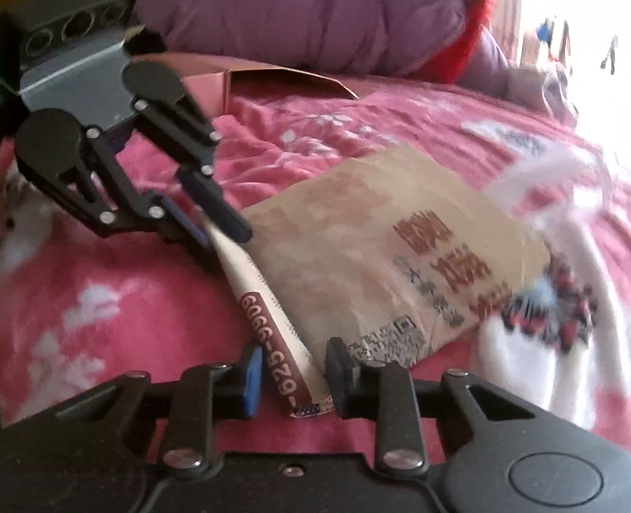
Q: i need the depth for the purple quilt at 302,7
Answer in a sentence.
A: Measured from the camera, the purple quilt at 302,7 is 0.624 m away.
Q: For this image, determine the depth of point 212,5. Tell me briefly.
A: The distance from the camera to point 212,5 is 0.568 m.
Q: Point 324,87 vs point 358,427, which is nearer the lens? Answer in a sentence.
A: In the depth comparison of point 324,87 and point 358,427, the closer one is point 358,427.
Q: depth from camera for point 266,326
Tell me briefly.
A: The camera depth at point 266,326 is 0.153 m.
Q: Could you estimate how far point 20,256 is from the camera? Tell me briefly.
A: Point 20,256 lies at roughly 0.196 m from the camera.
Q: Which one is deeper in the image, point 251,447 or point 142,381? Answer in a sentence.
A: Depth comparison of point 142,381 and point 251,447: the farther is point 251,447.
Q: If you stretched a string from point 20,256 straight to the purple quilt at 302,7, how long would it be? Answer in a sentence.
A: In the real scene, point 20,256 and the purple quilt at 302,7 are separated by 0.681 m, point to point.
